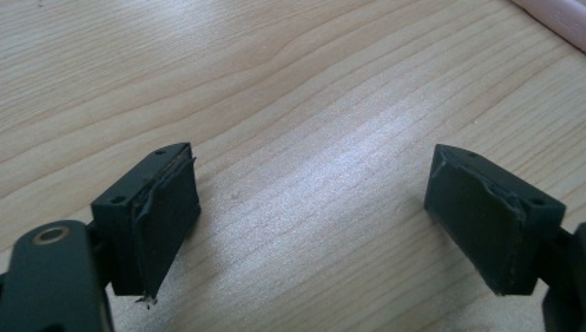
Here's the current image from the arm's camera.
(1) the depth at the toothbrush handle at [557, 17] (mm)? Roughly is fine. Return JSON.
Solution: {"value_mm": 144}
(2) the depth at the spot at [379, 79] (mm)? Roughly is fine. Return JSON.
Solution: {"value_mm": 128}
(3) the depth at the spot at [58, 187] (mm)? Roughly is fine. Return JSON.
Solution: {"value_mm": 106}
(4) the depth at the spot at [528, 21] (mm)? Roughly is fine. Return JSON.
Solution: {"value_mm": 145}
(5) the depth at the spot at [487, 180] (mm)? Roughly is fine. Return JSON.
Solution: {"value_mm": 72}
(6) the depth at the spot at [173, 237] (mm)? Roughly is fine. Return JSON.
Solution: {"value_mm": 78}
(7) In this picture, how far from the camera is the spot at [57, 58] (mm)? Roughly is fine. Return JSON.
Solution: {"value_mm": 131}
(8) How distant is the spot at [528, 21] from the toothbrush handle at [557, 17] (mm)? Roughly is fine. Return JSON.
Solution: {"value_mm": 13}
